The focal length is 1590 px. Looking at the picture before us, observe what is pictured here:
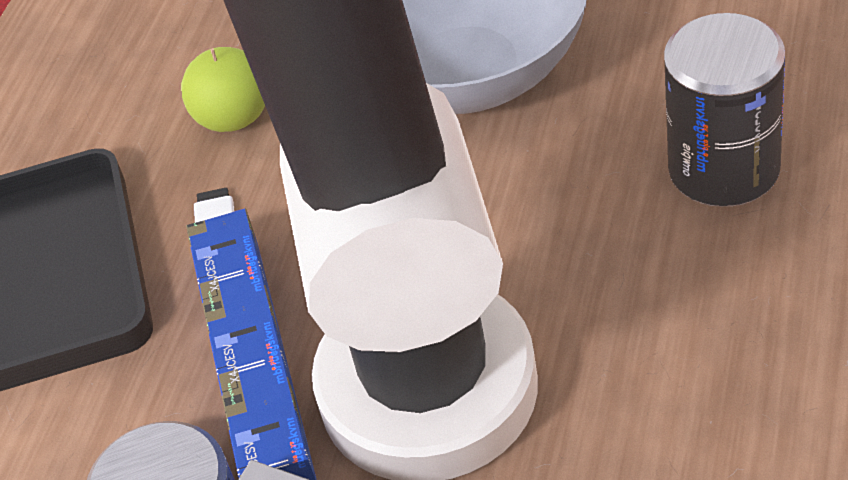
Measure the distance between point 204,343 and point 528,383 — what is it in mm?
226

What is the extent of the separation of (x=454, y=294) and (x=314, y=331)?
21.6 cm

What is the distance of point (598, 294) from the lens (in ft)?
3.33

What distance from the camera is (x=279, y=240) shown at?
3.560 ft

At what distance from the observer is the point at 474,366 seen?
930 millimetres

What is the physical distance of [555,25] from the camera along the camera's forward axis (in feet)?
3.79

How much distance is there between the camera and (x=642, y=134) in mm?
1103

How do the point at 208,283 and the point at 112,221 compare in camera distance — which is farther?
the point at 112,221

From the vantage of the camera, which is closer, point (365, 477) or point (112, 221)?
point (365, 477)

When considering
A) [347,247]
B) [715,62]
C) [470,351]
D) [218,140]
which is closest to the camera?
[347,247]

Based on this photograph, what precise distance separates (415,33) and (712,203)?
0.28 m

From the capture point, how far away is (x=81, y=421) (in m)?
1.01

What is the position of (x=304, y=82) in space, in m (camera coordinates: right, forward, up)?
(-0.055, 0.733, 0.073)

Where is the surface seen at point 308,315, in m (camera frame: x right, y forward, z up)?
(-0.075, 1.038, -0.049)

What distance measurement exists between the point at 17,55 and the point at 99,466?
441mm

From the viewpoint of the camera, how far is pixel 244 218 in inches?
41.39

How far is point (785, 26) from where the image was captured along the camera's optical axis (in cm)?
115.4
